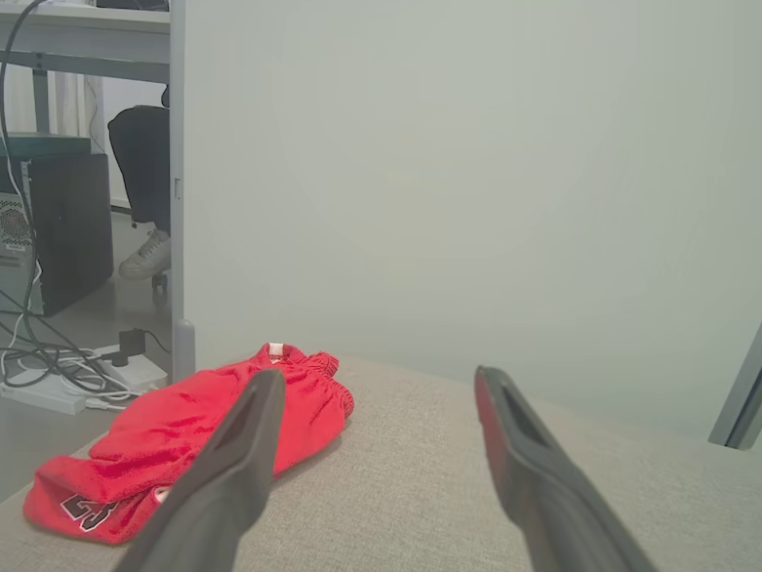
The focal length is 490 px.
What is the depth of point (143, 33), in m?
0.790
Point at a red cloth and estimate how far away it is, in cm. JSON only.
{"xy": [95, 496], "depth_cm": 29.6}
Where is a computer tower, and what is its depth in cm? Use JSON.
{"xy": [63, 182], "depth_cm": 149.1}
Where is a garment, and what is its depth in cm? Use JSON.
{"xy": [138, 128], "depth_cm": 125.6}
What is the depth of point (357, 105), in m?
0.763
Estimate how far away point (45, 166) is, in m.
1.387
